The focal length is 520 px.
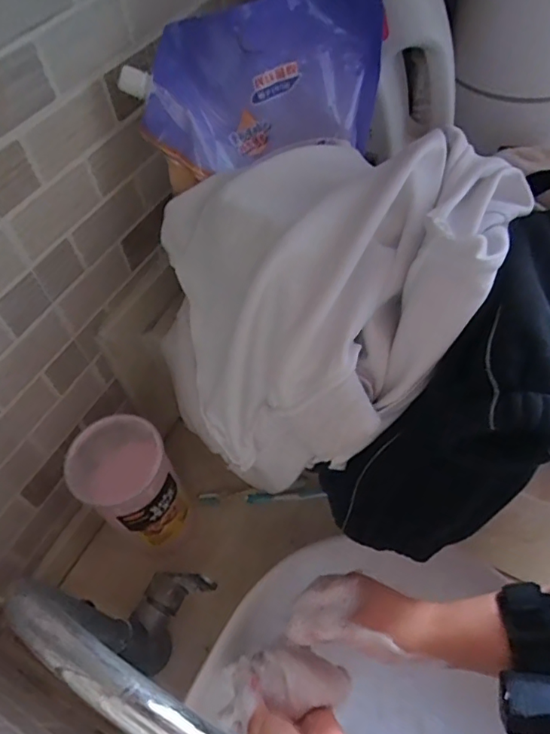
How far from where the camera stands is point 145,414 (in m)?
0.681

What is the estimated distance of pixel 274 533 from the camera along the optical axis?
0.679 meters

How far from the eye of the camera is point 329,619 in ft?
1.349

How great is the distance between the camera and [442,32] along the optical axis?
55.9 centimetres

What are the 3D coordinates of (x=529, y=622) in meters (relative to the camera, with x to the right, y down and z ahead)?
(0.178, 0.180, 0.363)

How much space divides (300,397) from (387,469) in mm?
100

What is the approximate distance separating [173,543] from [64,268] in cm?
37.2

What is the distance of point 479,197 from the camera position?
1.292ft

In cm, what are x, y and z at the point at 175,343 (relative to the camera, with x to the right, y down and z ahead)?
(-11.6, -2.8, 60.5)

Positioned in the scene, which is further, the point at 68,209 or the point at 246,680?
the point at 68,209

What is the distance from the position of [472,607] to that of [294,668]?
15.0cm

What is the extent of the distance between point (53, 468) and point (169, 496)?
13.7 cm

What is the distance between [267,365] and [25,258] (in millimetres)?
235

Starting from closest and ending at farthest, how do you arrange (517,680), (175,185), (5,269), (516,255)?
(517,680) < (516,255) < (5,269) < (175,185)

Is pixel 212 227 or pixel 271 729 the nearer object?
pixel 271 729

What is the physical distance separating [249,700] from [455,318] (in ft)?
1.070

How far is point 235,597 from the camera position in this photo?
2.152 feet

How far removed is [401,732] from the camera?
0.515 meters

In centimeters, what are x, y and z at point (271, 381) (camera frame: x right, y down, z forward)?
(-0.3, 1.2, 40.9)

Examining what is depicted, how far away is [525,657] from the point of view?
357mm

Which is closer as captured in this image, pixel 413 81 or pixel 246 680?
pixel 246 680

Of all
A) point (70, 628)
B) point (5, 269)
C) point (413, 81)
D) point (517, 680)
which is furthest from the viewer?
point (413, 81)

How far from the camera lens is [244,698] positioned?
1.300 ft
